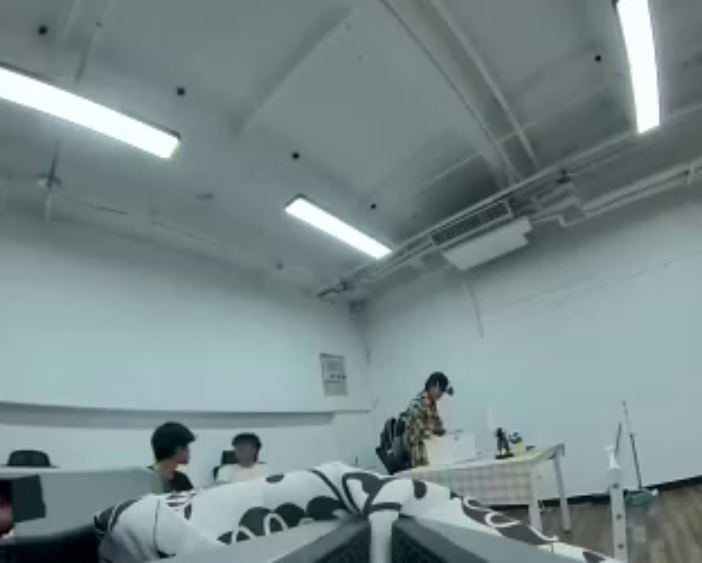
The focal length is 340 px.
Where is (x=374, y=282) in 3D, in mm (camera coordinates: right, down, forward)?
(335, 12, 4867)

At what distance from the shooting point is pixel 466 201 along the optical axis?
3.854 m

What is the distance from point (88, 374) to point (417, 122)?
3458 mm

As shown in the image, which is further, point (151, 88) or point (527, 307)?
point (527, 307)

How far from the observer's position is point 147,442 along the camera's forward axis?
2468 mm

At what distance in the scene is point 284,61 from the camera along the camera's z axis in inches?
92.07

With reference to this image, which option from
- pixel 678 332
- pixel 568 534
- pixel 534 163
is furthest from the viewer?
pixel 534 163

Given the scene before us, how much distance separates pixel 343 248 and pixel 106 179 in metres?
2.624

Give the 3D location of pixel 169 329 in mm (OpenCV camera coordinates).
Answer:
(-1714, 408, 3020)

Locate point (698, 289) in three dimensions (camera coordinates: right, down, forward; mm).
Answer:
(3314, -86, 2328)

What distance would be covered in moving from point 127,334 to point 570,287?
440.6 centimetres

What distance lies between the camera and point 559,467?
2114mm

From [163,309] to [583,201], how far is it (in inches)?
174.91

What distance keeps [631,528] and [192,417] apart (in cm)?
379.4

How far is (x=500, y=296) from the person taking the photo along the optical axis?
3806 millimetres

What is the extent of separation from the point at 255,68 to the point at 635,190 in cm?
337.6

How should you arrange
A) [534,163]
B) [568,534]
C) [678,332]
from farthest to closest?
1. [534,163]
2. [678,332]
3. [568,534]

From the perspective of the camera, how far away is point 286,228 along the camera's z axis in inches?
149.95

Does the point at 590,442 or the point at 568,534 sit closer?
the point at 568,534

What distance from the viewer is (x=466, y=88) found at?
8.889ft

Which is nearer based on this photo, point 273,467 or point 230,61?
point 230,61

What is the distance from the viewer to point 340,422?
4095mm

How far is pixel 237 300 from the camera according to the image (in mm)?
3707
